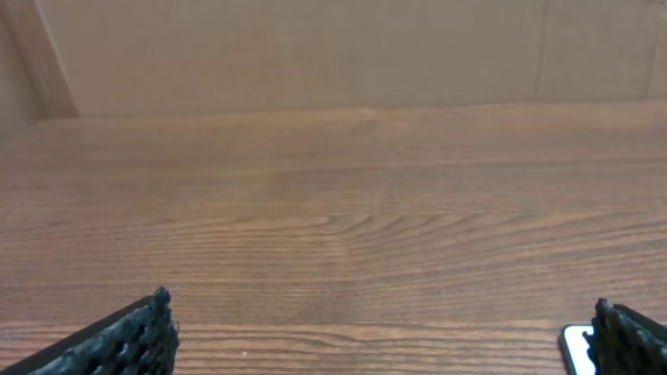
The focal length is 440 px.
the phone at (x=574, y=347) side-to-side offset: right: 0.117 m
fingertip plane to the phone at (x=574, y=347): 0.126 m
